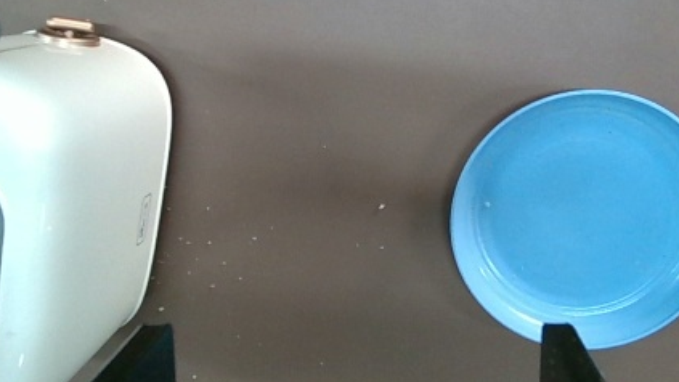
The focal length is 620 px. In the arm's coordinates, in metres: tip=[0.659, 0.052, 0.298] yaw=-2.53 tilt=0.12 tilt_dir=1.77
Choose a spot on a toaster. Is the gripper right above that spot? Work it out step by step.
Toaster: pixel (42, 193)
Where the gripper would land: (403, 104)
Error right in the picture ≈ -0.179 m
Error up in the picture ≈ -0.011 m
Picture right, in the arm's axes = (cos(yaw), sin(yaw)) = (cos(-2.53), sin(-2.53)) = (-0.819, -0.574)
Picture up, in the arm's axes = (-sin(yaw), cos(yaw)) = (0.574, -0.819)
Move = error right × picture right + error up × picture up = -0.179 × (-0.819, -0.574) + (-0.011) × (0.574, -0.819) = (0.140, 0.112) m
Target = tip + move = (0.659, 0.052) + (0.140, 0.112) = (0.799, 0.164) m
Distance to move = √(0.140² + 0.112²) = 0.179 m
Lined up (within 0.02 m)? 0.179 ≥ 0.02, so no
